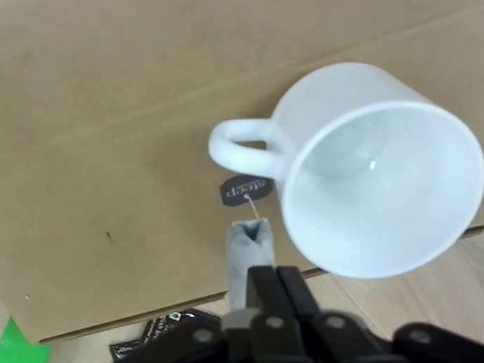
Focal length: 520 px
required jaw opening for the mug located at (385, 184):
0.069 metres.
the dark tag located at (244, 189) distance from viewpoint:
0.303 metres.
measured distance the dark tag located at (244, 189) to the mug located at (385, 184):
0.079 metres.
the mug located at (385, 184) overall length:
0.108 metres.
